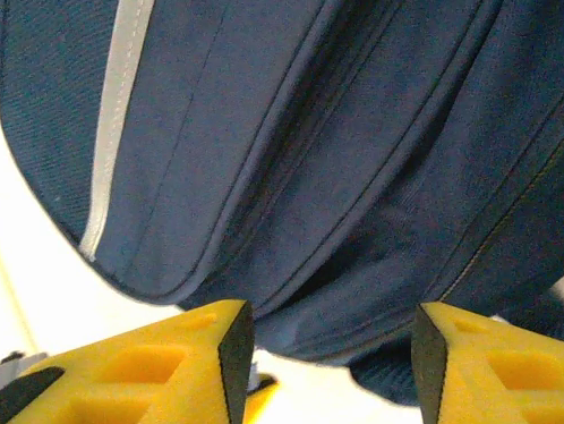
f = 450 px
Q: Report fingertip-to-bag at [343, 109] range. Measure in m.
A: 0.063
